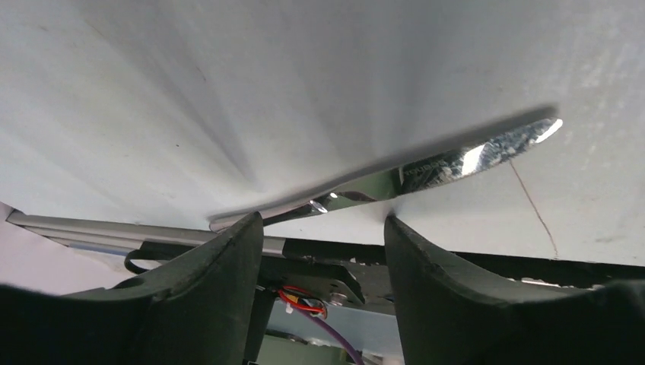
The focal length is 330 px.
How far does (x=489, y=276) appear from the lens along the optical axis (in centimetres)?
8.1

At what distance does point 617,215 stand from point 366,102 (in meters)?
0.096

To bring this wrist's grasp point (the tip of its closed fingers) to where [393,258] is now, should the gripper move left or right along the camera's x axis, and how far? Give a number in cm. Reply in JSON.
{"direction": "right", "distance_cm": 2.8}

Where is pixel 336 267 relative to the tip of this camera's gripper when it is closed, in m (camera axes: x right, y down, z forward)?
(0.010, 0.039, 0.074)

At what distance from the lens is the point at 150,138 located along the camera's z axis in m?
0.141

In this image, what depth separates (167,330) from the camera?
0.198 ft

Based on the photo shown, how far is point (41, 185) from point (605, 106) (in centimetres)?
31.9

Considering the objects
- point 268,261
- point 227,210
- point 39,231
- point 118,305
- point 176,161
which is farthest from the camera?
point 39,231

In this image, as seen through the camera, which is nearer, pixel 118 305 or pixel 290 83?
pixel 118 305

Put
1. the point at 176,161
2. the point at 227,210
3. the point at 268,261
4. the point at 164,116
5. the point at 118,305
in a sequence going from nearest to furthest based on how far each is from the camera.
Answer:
the point at 118,305 → the point at 164,116 → the point at 176,161 → the point at 227,210 → the point at 268,261

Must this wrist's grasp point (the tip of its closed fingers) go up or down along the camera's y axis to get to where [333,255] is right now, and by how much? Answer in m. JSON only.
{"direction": "down", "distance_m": 0.027}

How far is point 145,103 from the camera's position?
12.0cm

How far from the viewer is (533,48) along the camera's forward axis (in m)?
0.070

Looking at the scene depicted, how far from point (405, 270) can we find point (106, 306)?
8.4 centimetres

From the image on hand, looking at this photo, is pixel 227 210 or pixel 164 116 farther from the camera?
pixel 227 210

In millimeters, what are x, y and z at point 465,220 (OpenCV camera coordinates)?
(59, 15, 136)

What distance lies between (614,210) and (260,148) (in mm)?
125

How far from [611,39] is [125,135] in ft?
0.545

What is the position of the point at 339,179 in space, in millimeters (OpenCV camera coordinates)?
(6, -2, 132)

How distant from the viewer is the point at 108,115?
0.134 metres

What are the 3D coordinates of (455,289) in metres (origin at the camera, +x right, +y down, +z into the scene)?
(0.028, 0.022, 0.069)

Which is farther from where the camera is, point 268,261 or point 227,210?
point 268,261

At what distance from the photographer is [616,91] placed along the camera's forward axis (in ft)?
0.240

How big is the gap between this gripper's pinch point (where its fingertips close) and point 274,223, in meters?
0.044

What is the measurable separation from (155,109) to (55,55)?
34 mm

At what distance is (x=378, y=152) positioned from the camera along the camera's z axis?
112 millimetres

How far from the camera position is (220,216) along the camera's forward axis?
0.201m
